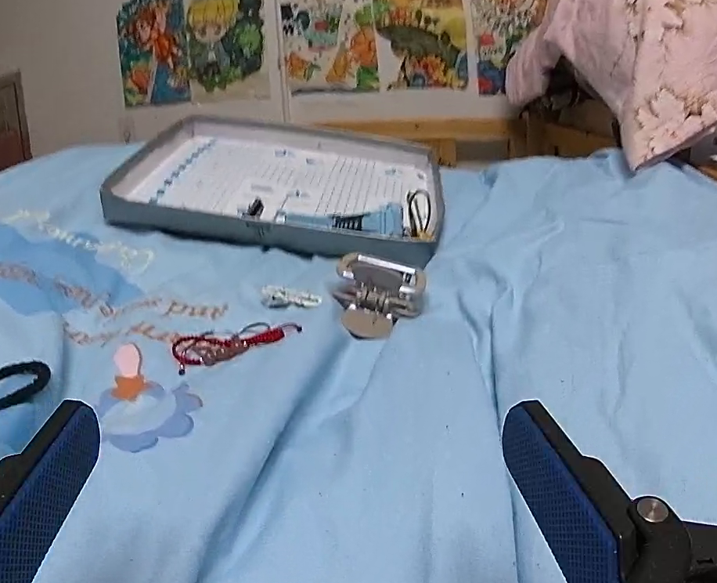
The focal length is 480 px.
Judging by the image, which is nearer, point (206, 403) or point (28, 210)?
point (206, 403)

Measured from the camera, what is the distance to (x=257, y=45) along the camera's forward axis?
4.142ft

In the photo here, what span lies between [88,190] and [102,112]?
1143mm

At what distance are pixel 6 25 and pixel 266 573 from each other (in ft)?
6.619

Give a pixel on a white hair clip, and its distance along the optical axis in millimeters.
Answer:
[291,298], 338 millimeters

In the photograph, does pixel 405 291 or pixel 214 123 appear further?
pixel 214 123

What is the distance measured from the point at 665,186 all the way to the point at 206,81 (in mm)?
1297

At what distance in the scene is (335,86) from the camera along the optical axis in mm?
1295

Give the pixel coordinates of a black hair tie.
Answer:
(5, 388)

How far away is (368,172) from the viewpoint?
1.974 feet

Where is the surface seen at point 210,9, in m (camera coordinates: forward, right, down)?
(1.220, -0.424, -0.847)

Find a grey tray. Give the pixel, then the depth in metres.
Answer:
[215,222], 0.441 metres

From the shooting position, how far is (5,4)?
1.216 metres

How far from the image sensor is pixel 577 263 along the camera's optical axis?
326mm

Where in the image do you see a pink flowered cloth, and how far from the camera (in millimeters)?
(685, 53), 476 millimeters

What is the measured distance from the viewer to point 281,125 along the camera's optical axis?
64.1cm

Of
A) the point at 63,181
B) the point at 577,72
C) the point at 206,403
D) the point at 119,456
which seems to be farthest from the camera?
the point at 577,72

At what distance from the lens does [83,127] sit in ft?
4.600

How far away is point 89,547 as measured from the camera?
128 mm

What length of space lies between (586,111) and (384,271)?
84.5 cm

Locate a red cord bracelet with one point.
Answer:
[235, 347]

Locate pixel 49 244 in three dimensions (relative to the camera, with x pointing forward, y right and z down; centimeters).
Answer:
(39.8, -29.7, -4.3)
